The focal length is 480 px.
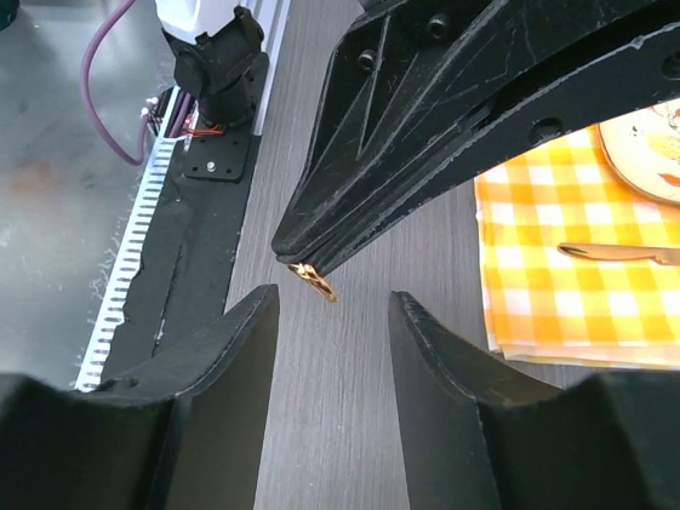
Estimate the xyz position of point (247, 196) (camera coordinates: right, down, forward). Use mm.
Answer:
(-104, -66, 535)

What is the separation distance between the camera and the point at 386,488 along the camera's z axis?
1.343 ft

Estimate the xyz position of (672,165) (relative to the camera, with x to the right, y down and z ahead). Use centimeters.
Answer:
(36.8, -10.0, 51.8)

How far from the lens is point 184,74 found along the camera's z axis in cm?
47.1

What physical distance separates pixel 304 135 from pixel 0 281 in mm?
369

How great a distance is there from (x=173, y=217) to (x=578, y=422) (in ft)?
1.740

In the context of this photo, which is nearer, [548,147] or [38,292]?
[38,292]

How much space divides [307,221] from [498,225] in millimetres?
403

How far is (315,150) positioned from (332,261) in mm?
38

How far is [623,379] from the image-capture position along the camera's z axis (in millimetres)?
36

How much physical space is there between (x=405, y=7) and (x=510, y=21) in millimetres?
41

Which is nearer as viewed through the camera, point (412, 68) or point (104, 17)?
point (412, 68)

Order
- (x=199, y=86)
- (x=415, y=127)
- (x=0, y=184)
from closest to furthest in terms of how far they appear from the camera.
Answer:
(x=415, y=127), (x=199, y=86), (x=0, y=184)

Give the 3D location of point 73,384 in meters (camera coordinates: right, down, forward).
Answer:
(-0.256, 0.124, 0.455)

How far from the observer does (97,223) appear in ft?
1.725

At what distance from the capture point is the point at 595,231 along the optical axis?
1.626 ft

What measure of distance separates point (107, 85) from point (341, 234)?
60.6cm

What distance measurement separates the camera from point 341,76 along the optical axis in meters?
0.157

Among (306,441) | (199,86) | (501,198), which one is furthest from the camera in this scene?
(501,198)

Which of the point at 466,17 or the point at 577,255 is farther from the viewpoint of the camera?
the point at 577,255

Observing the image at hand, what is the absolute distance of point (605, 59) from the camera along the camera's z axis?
0.364 feet

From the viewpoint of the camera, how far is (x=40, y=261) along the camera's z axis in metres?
0.509

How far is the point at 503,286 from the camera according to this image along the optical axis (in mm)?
470
